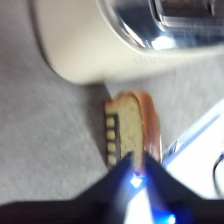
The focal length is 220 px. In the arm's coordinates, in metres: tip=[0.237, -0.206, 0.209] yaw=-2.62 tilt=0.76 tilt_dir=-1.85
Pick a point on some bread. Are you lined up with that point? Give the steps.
Bread: at (130, 123)
Going straight down, the gripper lands at: (55, 151)
Gap right in the image ≈ 0.062 m
Gap up in the image ≈ 0.034 m
Image right, in the arm's axes = (cos(yaw), sin(yaw)) = (cos(-2.62), sin(-2.62)) = (-0.867, -0.498)
Image up, in the arm's axes = (-sin(yaw), cos(yaw)) = (0.498, -0.867)
Move = gap right × image right + gap up × image up = 0.062 × (-0.867, -0.498) + 0.034 × (0.498, -0.867) = (-0.037, -0.060) m
Goal = tip + move = (0.237, -0.206) + (-0.037, -0.060) = (0.200, -0.266) m
Length of the move = √((-0.037)² + (-0.060)²) = 0.070 m
Lined up (within 0.02 m)? 0.070 ≥ 0.02, so no
